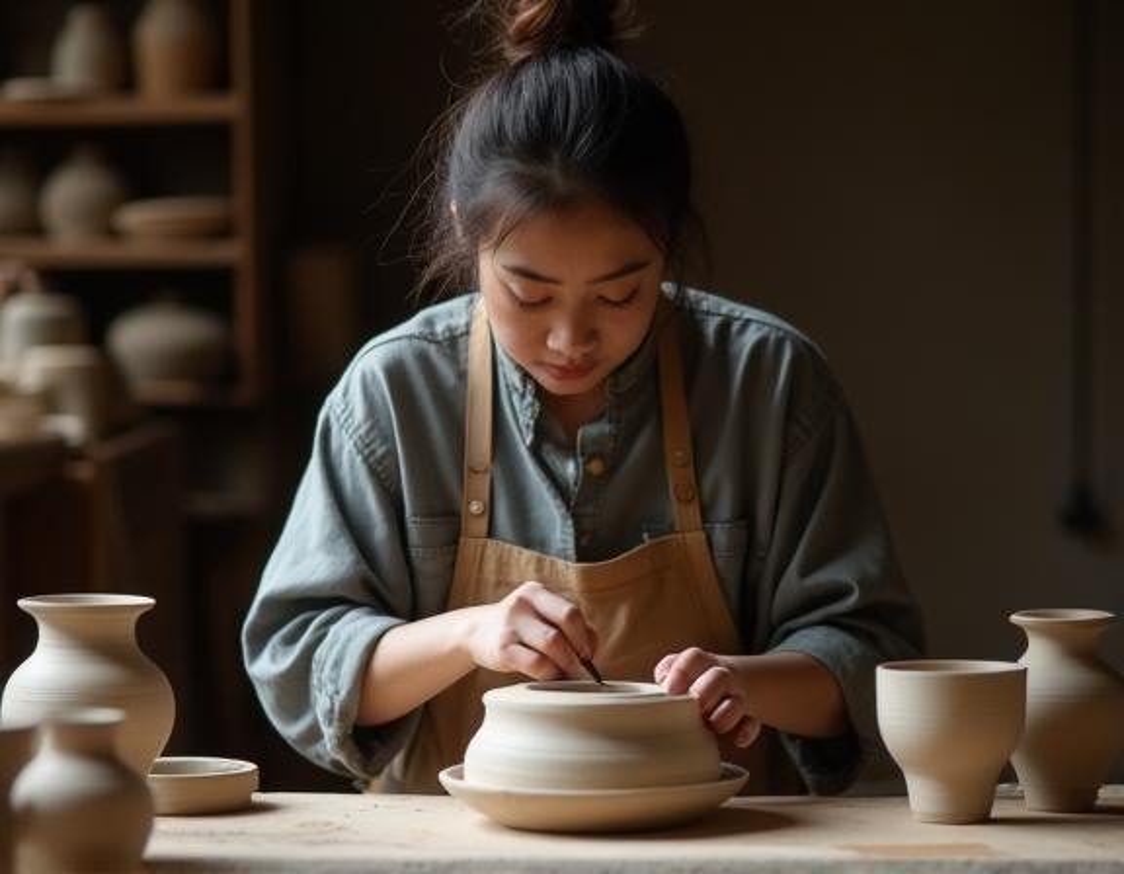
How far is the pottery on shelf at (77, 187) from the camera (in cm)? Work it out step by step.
Edges: (83, 145), (82, 241)
Actual size ≈ 27.1 cm
Apparent size = √((83 − 82)² + (241 − 145)²) = 96 px
Focal length ≈ 2990 px
Distance from the camera = focal length × actual size ÷ apparent size = 2990 × 27.1 ÷ 96 = 844.1 cm
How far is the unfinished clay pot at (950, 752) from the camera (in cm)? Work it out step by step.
Edges: (950, 660), (950, 824)
Actual size ≈ 14.5 cm
Apparent size = 824 − 660 = 164 px
Distance from the camera = focal length × actual size ÷ apparent size = 2990 × 14.5 ÷ 164 = 264.4 cm
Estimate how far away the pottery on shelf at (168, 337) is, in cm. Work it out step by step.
Edges: (105, 340), (231, 340)
Actual size ≈ 34.7 cm
Apparent size = 231 − 105 = 126 px
Distance from the camera = focal length × actual size ÷ apparent size = 2990 × 34.7 ÷ 126 = 823.4 cm
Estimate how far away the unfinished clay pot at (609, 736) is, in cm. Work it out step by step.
Edges: (466, 746), (718, 744)
Actual size ≈ 22.1 cm
Apparent size = √((718 − 466)² + (746 − 744)²) = 252 px
Distance from the camera = focal length × actual size ÷ apparent size = 2990 × 22.1 ÷ 252 = 262.2 cm
